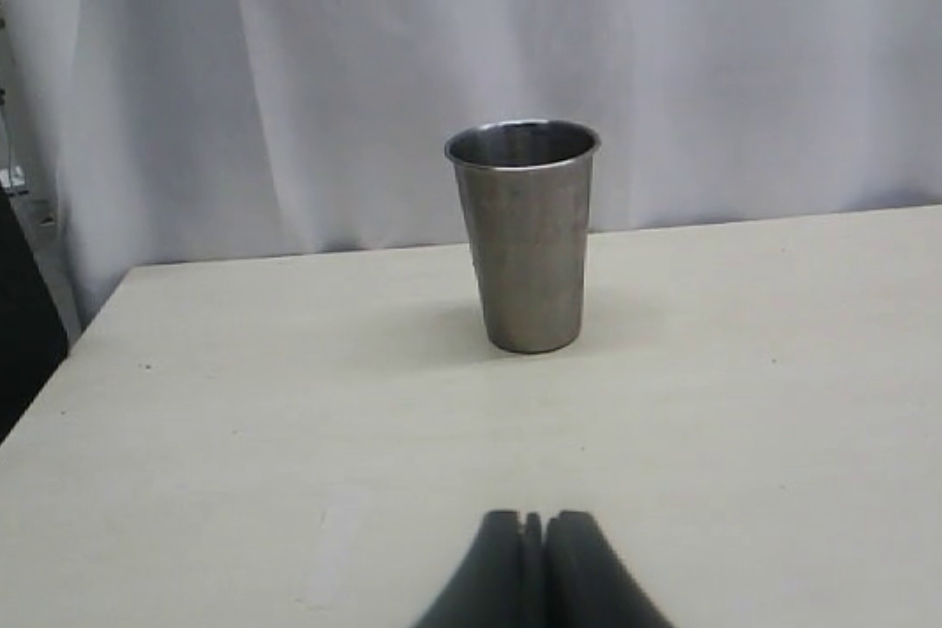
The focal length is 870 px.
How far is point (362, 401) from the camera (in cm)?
49.1
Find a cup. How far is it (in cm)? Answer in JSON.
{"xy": [523, 231], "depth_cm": 47.7}
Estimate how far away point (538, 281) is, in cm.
49.7
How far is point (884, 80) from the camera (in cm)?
64.4
